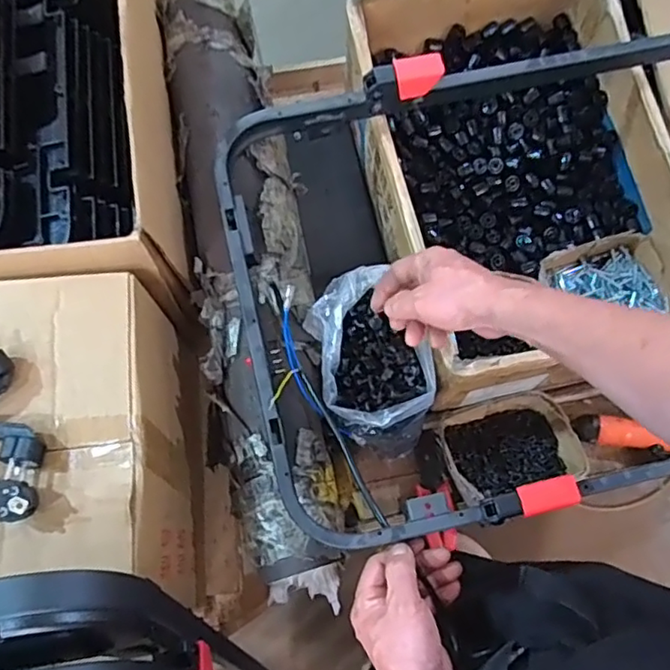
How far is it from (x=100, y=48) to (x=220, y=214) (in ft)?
1.011

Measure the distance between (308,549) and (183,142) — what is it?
19.60 inches

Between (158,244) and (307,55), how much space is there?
65.63 inches

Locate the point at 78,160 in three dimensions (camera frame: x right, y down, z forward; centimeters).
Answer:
(-29.7, -19.8, 73.6)

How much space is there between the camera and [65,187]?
71.4cm

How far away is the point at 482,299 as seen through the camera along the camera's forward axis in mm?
524

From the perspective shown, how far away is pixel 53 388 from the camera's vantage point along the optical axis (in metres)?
0.577

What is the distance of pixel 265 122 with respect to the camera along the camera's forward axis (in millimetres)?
707

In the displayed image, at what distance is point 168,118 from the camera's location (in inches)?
30.69

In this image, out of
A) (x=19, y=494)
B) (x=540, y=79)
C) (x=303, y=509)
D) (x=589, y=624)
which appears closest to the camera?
(x=589, y=624)

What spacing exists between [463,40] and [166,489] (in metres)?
0.752

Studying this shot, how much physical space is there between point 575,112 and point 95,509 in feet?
2.627

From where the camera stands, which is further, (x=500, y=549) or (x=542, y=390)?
(x=500, y=549)

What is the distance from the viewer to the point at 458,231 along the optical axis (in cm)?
85.3

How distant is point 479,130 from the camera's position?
88.5 centimetres

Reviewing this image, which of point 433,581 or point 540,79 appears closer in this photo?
point 433,581

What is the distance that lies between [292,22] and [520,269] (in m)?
1.572

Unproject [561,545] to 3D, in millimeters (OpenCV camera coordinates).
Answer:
(492, 458, 1237)

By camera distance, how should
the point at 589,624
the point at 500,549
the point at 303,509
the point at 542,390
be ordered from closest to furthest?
1. the point at 589,624
2. the point at 303,509
3. the point at 542,390
4. the point at 500,549

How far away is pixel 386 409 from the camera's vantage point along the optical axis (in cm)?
64.1

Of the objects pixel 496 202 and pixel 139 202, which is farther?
pixel 496 202

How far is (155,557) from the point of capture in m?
0.553

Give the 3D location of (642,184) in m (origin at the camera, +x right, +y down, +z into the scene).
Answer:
(0.409, -0.196, 0.808)
